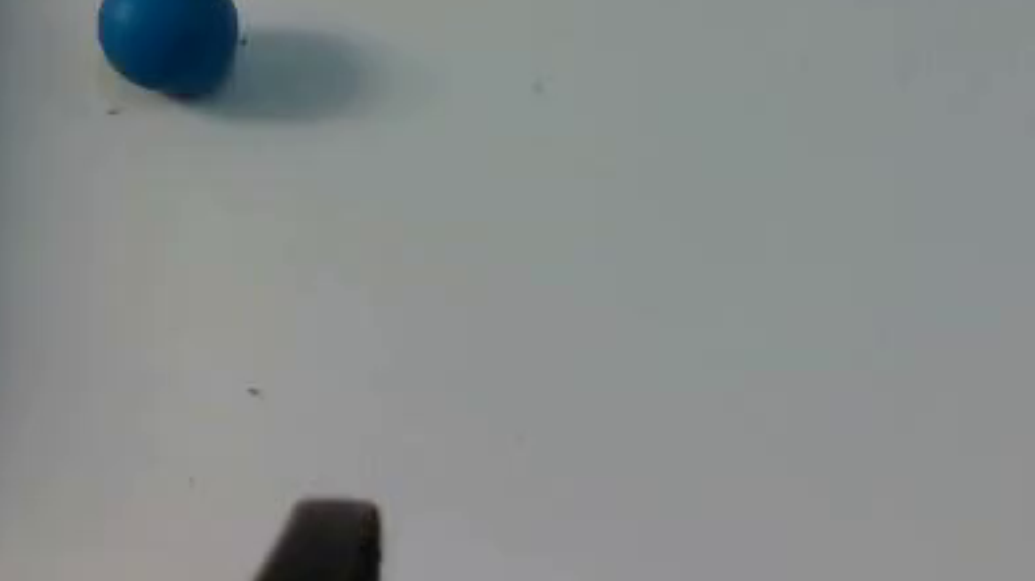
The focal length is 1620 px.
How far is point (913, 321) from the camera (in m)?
0.449
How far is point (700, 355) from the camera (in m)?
0.443
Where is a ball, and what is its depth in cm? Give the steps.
Location: (172, 25)
Endpoints: (103, 5), (234, 48)
Apparent size = sqrt((234 - 103)^2 + (48 - 5)^2) = 138 px
Real size: about 4.1 cm
Depth = focal length * real size / apparent size = 1620 * 4.1 / 138 = 48.1 cm
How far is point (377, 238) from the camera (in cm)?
47.4
